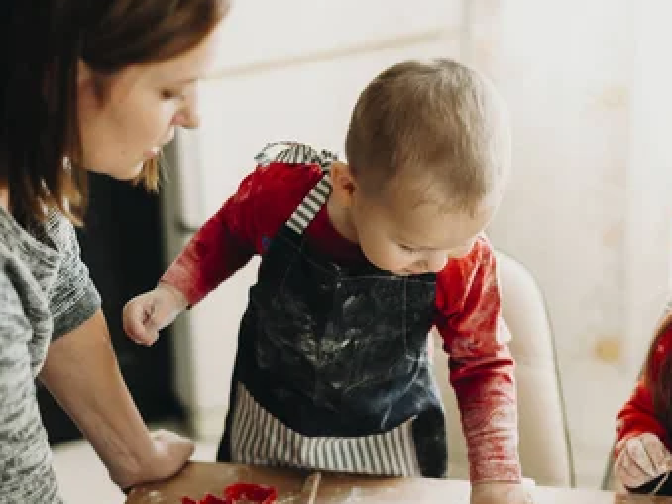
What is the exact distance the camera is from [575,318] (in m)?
2.37

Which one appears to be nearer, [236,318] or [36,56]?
[36,56]

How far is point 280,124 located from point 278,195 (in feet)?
3.34

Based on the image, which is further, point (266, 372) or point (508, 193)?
point (508, 193)

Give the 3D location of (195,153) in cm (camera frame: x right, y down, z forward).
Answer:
(-29, -20, 266)

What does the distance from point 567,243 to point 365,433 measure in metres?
0.82

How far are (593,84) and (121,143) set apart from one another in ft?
4.18

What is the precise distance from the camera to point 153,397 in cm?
299

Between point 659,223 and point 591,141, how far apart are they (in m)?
0.18

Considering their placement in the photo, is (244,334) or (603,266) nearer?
(244,334)

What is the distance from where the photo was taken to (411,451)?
1677 mm

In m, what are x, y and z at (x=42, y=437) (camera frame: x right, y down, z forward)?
(-0.25, 0.16, 1.12)

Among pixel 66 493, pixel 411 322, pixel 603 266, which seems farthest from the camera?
pixel 66 493

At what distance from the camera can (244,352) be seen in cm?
170

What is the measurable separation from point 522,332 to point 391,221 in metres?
0.54

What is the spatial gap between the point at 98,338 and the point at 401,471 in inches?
17.4

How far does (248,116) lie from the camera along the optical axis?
8.62 ft

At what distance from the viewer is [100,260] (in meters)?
2.80

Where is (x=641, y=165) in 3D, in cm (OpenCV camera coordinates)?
(51, -14, 217)

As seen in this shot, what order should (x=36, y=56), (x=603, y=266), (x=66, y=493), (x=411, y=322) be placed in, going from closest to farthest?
(x=36, y=56), (x=411, y=322), (x=603, y=266), (x=66, y=493)

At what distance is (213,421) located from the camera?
117 inches

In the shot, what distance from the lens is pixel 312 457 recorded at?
1618 mm

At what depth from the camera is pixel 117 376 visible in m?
1.51
